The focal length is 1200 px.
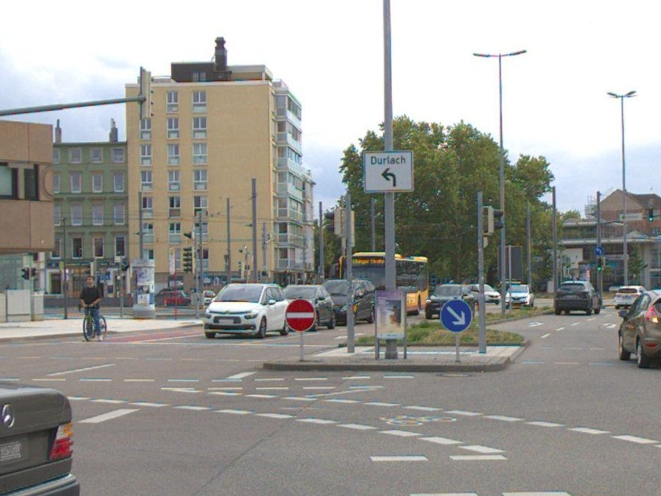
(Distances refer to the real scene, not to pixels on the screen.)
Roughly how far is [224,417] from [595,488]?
6034 millimetres

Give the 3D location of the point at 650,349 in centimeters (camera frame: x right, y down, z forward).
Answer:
(594, 180, 2183)

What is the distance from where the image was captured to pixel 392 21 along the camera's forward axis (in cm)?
2323

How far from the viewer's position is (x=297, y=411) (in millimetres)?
14555

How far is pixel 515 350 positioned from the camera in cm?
2784

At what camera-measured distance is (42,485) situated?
5.48 metres

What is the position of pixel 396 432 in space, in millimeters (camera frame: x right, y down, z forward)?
(689, 1835, 12450)

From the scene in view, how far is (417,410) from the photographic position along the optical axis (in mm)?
14498

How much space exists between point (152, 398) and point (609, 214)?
64.8m

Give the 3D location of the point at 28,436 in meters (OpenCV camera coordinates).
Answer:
(-1.31, 0.78, 5.32)

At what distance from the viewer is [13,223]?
47094 millimetres

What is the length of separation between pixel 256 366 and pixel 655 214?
58636 mm

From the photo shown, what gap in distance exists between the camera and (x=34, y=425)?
17.6 ft

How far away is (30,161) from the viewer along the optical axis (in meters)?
47.6

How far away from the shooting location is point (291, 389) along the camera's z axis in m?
18.0

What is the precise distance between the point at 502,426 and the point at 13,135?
37.5 metres
